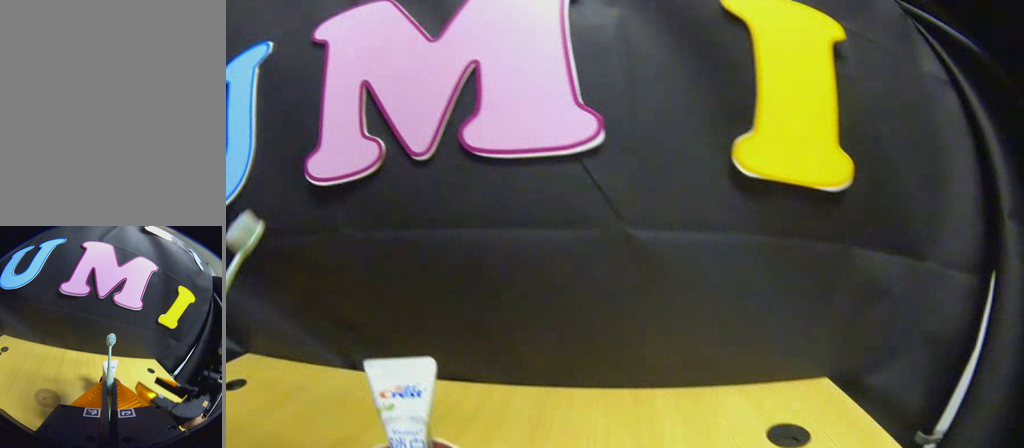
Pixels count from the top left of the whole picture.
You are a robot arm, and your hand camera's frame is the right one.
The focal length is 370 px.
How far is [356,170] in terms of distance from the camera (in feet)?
1.145

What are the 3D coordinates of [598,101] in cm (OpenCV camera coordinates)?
(-2.1, -15.1, 37.7)

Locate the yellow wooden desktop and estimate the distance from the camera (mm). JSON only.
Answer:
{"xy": [581, 439], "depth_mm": 312}

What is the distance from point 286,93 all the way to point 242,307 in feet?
1.466

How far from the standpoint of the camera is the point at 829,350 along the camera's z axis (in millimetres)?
447

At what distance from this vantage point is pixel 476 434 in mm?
304

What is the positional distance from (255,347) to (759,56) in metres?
0.997

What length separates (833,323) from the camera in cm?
43.9

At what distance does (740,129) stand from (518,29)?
0.895ft

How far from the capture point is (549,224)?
393 millimetres

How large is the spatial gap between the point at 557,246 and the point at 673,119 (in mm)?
206

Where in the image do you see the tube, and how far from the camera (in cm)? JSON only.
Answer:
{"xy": [401, 399], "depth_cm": 16.3}

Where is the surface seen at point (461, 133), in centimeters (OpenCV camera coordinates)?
(-16.9, -11.9, 36.2)

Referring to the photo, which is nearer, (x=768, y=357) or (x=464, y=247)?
(x=464, y=247)

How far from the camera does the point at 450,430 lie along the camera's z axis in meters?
0.305

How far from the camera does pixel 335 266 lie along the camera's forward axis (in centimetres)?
37.7

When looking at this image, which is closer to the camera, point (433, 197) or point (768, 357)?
point (433, 197)

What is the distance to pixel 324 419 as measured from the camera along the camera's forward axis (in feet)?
0.895

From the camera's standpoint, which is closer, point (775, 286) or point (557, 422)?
point (557, 422)
